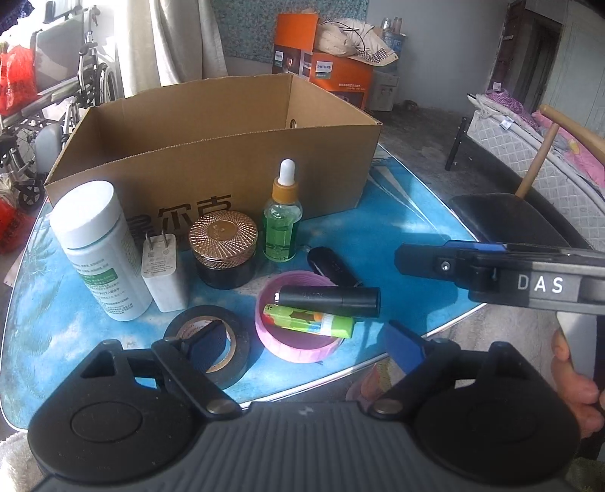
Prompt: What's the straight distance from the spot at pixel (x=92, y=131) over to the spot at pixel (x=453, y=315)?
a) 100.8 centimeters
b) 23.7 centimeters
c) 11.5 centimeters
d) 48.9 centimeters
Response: d

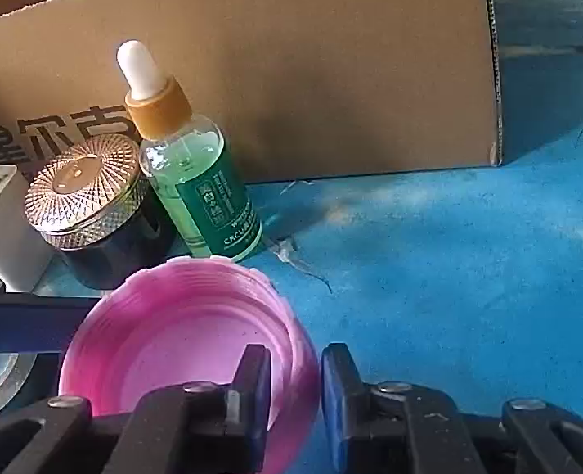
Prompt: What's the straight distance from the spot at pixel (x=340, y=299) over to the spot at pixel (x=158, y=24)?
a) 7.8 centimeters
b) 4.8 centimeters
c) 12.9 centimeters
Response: c

